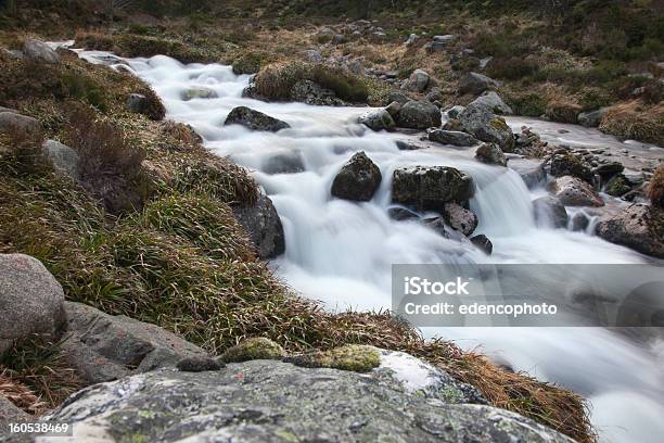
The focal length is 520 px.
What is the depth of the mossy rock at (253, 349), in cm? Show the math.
Edge pixels: (219, 356), (286, 352)
Actual size ≈ 39.8 cm
Size in the image = sqrt((286 - 219)^2 + (356 - 352)^2) = 67 px
Distance from the camera = focal length * actual size / size in the image = 520 * 39.8 / 67 = 308.9 cm
